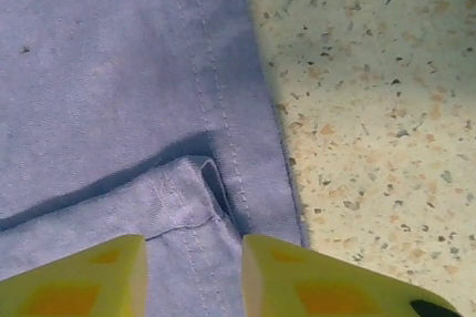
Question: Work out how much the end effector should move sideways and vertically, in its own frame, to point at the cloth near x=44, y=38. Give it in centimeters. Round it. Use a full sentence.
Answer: The alignment correction needed for the cloth near x=44, y=38 in the gripper frame is 5 centimeters left and 2 centimeters up.

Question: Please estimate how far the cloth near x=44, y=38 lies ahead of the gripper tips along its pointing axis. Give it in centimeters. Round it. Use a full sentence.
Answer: Projected onto the approach axis, the distance from the fingertips to the cloth near x=44, y=38 comes to 8 centimeters.

